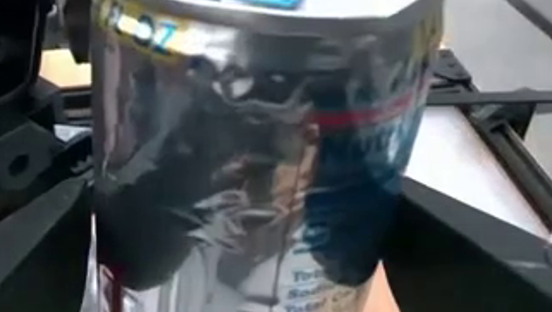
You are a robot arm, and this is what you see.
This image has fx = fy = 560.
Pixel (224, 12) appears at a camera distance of 6.8 cm.
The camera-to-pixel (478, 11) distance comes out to 250.3 cm.
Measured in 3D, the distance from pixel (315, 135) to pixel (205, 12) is 2.2 cm.
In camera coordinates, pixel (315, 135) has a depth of 7.6 cm.
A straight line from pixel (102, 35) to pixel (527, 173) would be 55.3 cm long.
